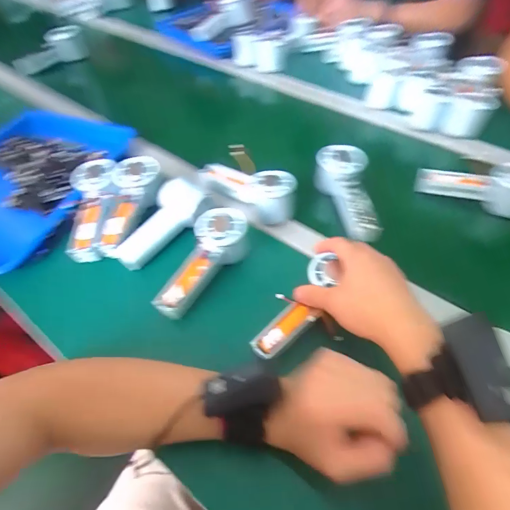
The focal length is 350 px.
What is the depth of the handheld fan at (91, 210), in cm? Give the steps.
Endpoints: (95, 159), (80, 263)
True size ≈ 15.1 cm
Size in pixels = √((95 - 80)² + (263 - 159)²) = 105 px
Depth = focal length × true size / size in pixels = 350 × 15.1 / 105 = 50.3 cm
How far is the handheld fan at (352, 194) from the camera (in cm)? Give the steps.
Endpoints: (336, 144), (355, 240)
True size ≈ 15.6 cm
Size in pixels = √((355 - 336)² + (240 - 144)²) = 98 px
Depth = focal length × true size / size in pixels = 350 × 15.6 / 98 = 55.7 cm
